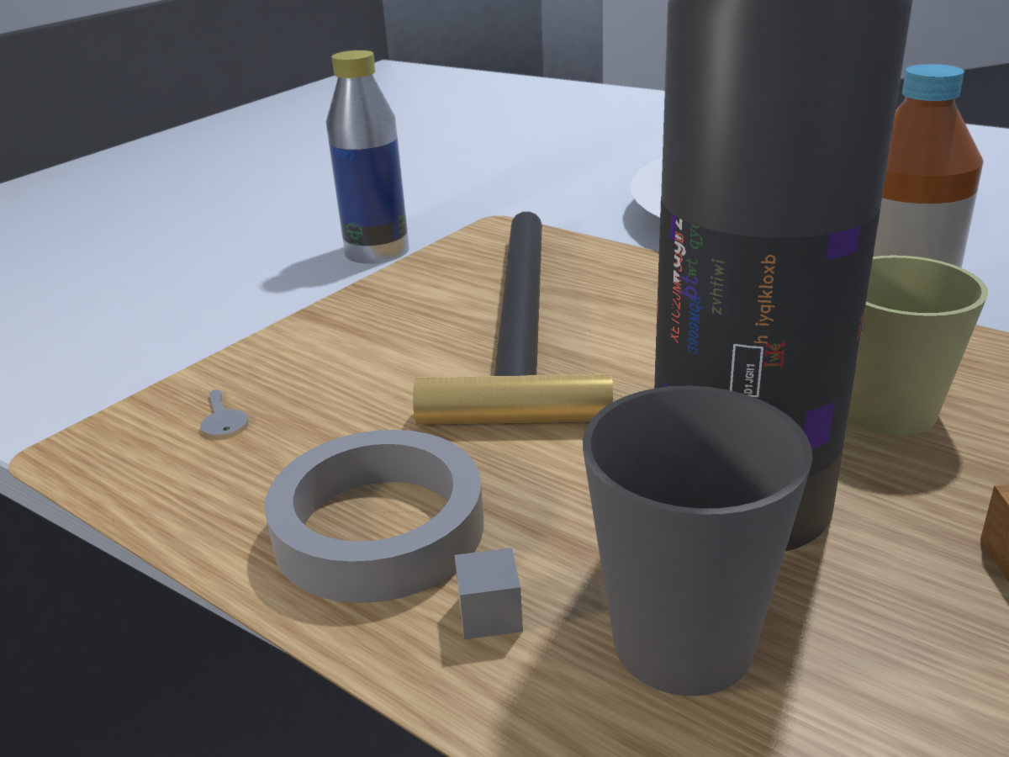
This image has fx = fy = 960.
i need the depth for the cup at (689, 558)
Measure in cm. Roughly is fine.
About 33 cm.
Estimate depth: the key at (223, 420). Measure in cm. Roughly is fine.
About 56 cm.
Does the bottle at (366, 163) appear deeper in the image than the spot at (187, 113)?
No.
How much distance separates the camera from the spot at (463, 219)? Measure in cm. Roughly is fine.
About 83 cm.
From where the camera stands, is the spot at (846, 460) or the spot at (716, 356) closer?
The spot at (716, 356).
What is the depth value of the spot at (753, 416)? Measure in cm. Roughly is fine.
About 37 cm.
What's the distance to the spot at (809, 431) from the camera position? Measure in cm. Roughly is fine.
About 41 cm.
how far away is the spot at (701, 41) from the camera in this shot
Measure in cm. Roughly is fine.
About 34 cm.
